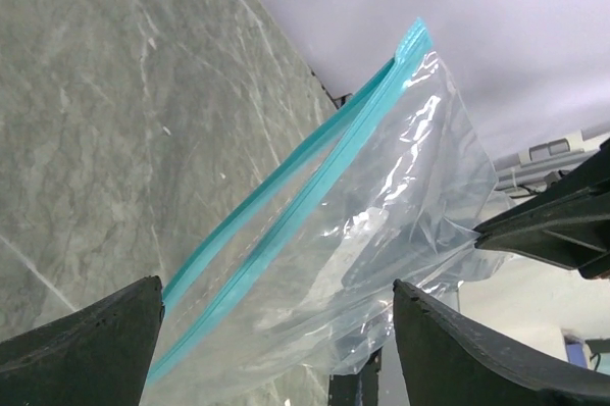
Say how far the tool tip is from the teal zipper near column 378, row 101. Roughly 7.4 cm.
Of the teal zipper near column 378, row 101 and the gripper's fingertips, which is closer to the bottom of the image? The gripper's fingertips.
